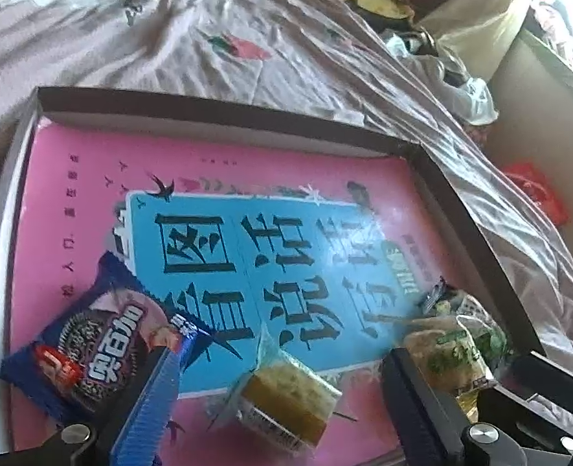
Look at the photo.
> Looking at this photo, is point column 380, row 310 or point column 480, row 104 farther from where the picture was taken? Use a full sentence.
Looking at point column 380, row 310 and point column 480, row 104, the one further back is point column 480, row 104.
> Looking at this photo, is point column 117, row 131 or point column 252, row 461 farther from where the picture was taken? Use a full sentence.
Looking at point column 117, row 131 and point column 252, row 461, the one further back is point column 117, row 131.
> Looking at this photo, is point column 119, row 365 or point column 357, row 325 farther from where the picture was taken? Use a full sentence.
Looking at point column 119, row 365 and point column 357, row 325, the one further back is point column 357, row 325.
> Point column 87, row 401: more than 0.2 metres from the lens or not? Reply YES or NO.
NO
